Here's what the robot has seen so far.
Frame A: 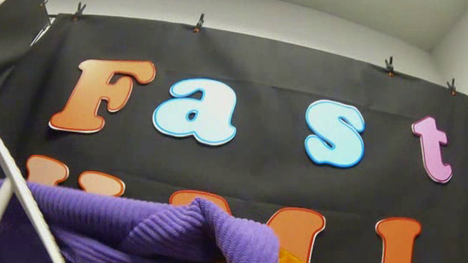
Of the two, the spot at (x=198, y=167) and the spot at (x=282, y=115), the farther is the spot at (x=282, y=115).
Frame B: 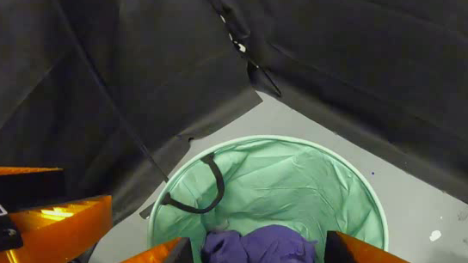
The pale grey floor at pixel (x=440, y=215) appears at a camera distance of 54 cm.
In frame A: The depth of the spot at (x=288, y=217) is 61 cm.
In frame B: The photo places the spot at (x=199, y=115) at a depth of 103 cm.
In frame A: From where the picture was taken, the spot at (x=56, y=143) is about 66 cm away.
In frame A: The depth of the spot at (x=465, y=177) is 69 cm.
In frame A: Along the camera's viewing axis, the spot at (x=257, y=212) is 61 cm out.
